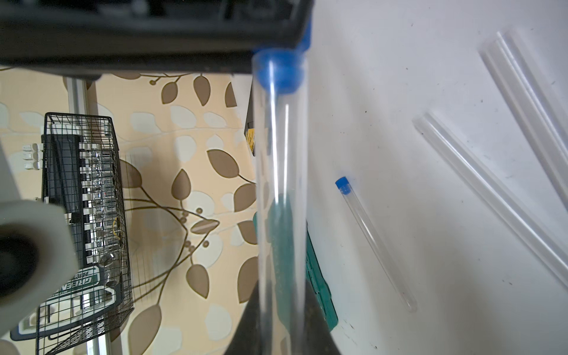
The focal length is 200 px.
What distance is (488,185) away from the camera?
0.149 metres

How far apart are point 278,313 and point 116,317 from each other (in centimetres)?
46.3

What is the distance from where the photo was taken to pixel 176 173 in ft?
1.848

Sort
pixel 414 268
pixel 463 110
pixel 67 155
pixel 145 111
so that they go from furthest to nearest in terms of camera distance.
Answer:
1. pixel 145 111
2. pixel 67 155
3. pixel 414 268
4. pixel 463 110

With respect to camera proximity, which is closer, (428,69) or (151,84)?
(428,69)

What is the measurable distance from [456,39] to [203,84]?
685mm

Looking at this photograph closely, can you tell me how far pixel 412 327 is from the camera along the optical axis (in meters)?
0.223

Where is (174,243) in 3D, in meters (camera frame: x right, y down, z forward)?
(-0.283, 0.161, 0.517)

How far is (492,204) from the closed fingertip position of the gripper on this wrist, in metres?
0.169

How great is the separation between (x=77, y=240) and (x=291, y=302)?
45.1cm

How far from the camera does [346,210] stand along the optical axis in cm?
28.7

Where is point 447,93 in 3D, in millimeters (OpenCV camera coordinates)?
(134, -64, 163)

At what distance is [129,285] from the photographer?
0.394 m

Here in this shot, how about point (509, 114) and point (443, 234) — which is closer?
point (509, 114)

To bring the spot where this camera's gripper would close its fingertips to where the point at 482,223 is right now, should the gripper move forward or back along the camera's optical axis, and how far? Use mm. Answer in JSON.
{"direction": "forward", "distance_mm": 60}

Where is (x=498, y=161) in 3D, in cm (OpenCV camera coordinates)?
(15.5, -1.0, 14.3)

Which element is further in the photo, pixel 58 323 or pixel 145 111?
pixel 145 111

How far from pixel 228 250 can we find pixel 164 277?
0.160 metres

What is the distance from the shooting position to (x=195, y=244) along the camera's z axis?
534 mm

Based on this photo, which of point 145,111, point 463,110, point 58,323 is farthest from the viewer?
point 145,111

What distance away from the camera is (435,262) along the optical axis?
0.191 meters

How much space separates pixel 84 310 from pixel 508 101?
0.577m

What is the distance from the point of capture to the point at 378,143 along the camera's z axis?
0.224m

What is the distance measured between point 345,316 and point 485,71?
1.133 ft

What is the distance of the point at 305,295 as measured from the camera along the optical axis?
6.9 cm

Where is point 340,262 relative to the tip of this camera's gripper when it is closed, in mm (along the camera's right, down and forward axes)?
(90, 77, 220)

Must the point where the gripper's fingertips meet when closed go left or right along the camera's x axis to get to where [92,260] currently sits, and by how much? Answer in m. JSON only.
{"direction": "left", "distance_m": 0.330}
